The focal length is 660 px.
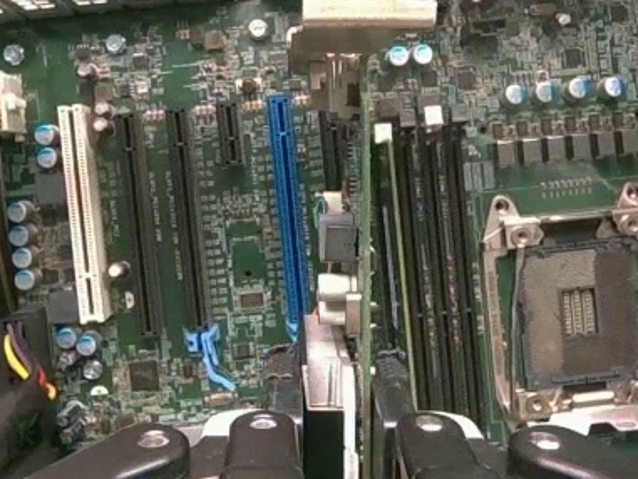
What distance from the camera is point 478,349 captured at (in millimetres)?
277

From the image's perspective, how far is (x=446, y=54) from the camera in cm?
26.9

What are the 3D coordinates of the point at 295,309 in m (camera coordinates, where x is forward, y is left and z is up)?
(0.266, 0.009, -0.027)

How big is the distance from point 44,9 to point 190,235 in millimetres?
105

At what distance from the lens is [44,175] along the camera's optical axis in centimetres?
25.9

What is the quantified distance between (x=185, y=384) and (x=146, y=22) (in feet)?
0.488

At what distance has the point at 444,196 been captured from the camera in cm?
27.1

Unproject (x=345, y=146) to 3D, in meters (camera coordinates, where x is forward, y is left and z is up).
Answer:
(0.266, -0.011, 0.038)

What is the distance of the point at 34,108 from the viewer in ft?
0.852

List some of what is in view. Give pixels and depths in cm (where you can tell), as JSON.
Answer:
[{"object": "processor socket", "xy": [580, 310], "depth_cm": 28.1}, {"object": "gpu", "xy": [337, 292]}]

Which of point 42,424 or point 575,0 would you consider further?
point 575,0

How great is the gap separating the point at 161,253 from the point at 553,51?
7.16 inches

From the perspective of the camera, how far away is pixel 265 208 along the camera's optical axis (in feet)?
0.886

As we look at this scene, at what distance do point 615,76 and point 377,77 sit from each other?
9.9 cm

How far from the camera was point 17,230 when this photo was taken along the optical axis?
258 millimetres

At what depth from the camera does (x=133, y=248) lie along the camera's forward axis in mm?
258
